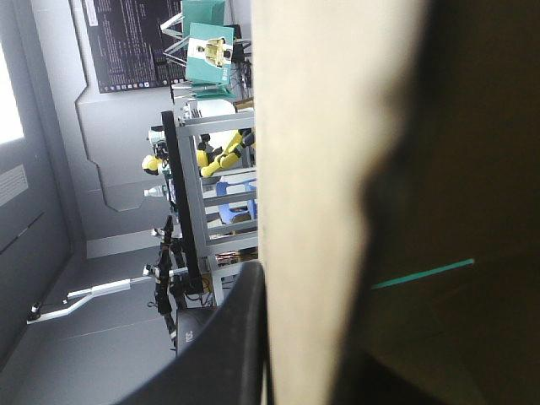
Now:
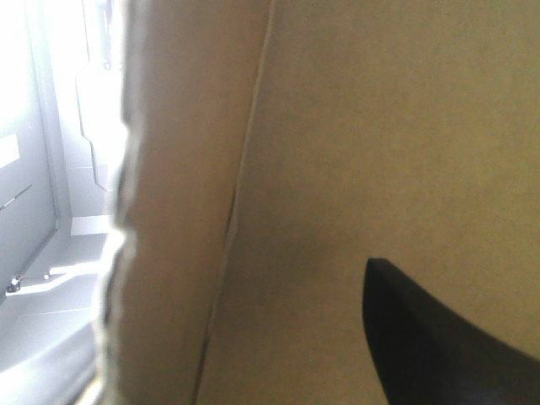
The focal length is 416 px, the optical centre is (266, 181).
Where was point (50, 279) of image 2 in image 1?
[69, 304]
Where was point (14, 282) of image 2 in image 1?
[34, 309]
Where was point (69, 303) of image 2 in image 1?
[91, 326]
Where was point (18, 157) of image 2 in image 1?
[27, 187]
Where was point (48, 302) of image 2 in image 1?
[70, 327]
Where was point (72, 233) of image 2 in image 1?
[88, 256]
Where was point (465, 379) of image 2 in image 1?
on the gripper
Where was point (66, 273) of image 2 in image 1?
[84, 296]
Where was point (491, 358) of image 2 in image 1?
on the gripper
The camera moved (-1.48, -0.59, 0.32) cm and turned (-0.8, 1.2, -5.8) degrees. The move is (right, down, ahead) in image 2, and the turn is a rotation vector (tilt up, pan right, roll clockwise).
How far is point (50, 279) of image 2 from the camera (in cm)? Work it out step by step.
In image 1: (69, 304)
Lens distortion: small
Without the rotation = (69, 304) rotated by (0.8, -1.2, 5.8) degrees = (48, 278)
Shift in x = 48 - 50 = -2 px, too small to triangulate
Depth by eye: about 222.7 cm
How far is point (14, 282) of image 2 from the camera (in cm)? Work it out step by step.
In image 1: (34, 309)
Lens distortion: small
Without the rotation = (34, 309) rotated by (0.8, -1.2, 5.8) degrees = (12, 280)
Shift in x = 12 - 14 = -2 px, too small to triangulate
Depth by eye: about 203.5 cm
